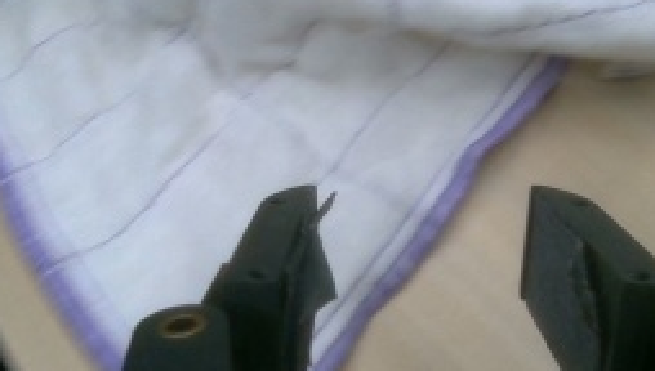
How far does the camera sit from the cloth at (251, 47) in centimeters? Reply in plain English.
Around 21.8 cm.
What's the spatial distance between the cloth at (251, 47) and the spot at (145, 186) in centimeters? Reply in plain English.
6.6 cm or so.
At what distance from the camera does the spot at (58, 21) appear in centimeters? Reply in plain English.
It's 24.0 cm away.
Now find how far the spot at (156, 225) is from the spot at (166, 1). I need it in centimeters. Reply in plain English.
About 10.3 cm apart.
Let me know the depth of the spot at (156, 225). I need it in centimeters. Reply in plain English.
Maybe 18.7 cm.
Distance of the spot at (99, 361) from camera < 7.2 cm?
Nope
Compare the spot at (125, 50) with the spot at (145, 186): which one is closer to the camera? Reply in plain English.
The spot at (145, 186) is closest.
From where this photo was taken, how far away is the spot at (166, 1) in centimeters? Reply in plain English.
The depth is 23.7 cm.
